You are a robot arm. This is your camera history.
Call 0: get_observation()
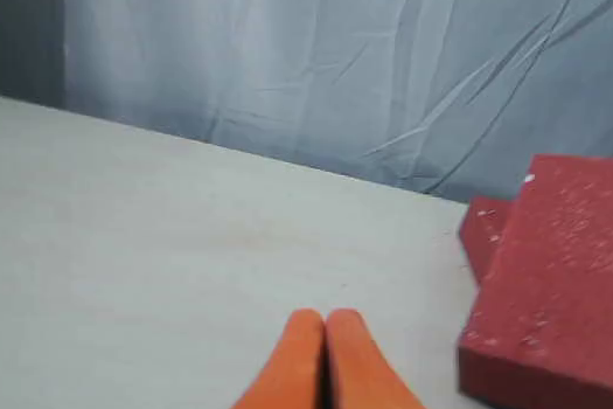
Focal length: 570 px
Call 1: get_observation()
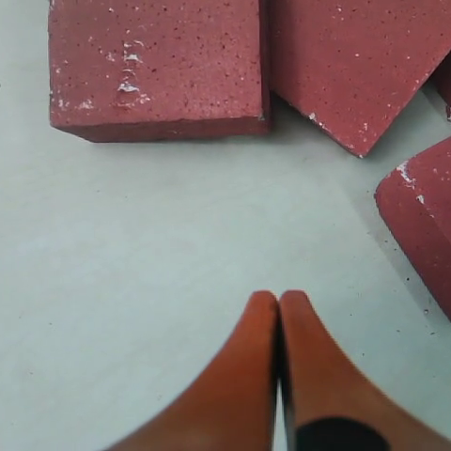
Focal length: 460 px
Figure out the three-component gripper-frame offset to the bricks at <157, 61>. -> Shift 2.6 inches to the left, 2.2 inches up and 6.6 inches forward.
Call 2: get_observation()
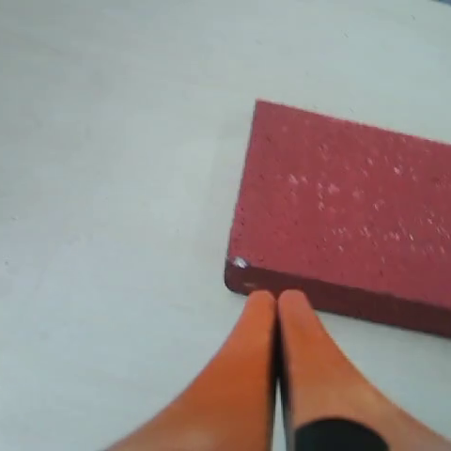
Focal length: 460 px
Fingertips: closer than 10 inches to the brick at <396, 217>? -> yes
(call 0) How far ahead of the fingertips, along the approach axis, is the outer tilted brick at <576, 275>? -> That'd be 10.5 inches.
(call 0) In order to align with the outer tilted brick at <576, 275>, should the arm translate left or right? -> I'm going with right.
